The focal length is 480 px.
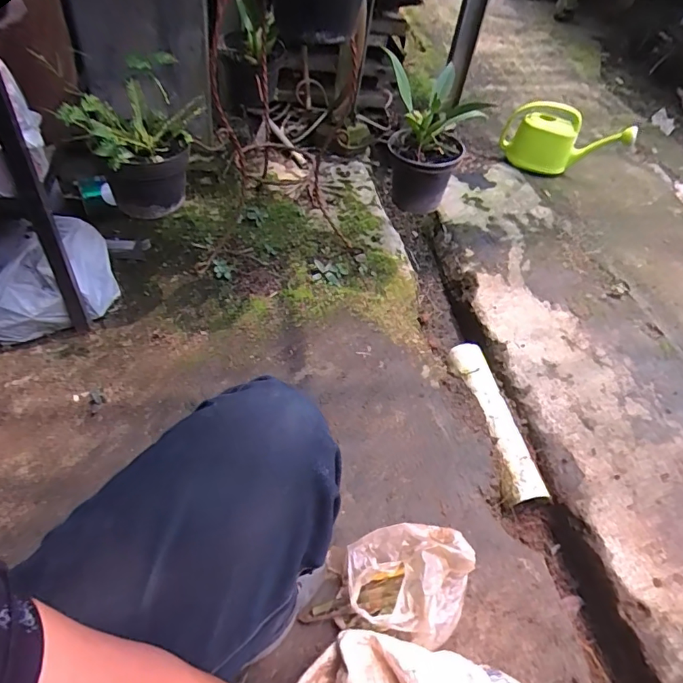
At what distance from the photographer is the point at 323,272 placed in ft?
4.04

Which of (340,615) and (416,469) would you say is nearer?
(340,615)

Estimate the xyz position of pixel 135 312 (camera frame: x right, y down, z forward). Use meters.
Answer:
(-0.461, -0.064, 1.078)

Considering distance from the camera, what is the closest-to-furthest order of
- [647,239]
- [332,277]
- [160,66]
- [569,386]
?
[160,66] → [569,386] → [332,277] → [647,239]

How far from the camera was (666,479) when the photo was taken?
37.18 inches

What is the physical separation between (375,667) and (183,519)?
40.8 cm

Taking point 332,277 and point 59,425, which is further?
point 332,277

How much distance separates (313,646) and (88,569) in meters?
0.48

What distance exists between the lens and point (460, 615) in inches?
29.21

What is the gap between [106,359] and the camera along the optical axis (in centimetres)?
99.0

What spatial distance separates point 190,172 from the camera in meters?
1.37

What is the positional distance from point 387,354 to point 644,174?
144.2 cm

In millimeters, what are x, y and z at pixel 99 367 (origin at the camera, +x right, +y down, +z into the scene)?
(-495, 54, 976)

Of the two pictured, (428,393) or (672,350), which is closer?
(428,393)

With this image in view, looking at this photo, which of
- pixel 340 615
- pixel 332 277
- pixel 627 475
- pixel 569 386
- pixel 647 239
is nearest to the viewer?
pixel 340 615

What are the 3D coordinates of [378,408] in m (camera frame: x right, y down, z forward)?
(0.075, 0.139, 0.999)

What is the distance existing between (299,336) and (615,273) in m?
0.92

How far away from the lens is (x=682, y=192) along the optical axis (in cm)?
181.8

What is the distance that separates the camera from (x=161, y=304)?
1102 mm

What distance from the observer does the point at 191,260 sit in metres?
1.19

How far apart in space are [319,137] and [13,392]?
1.23 m

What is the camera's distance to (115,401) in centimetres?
92.2

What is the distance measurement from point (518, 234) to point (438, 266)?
268 millimetres
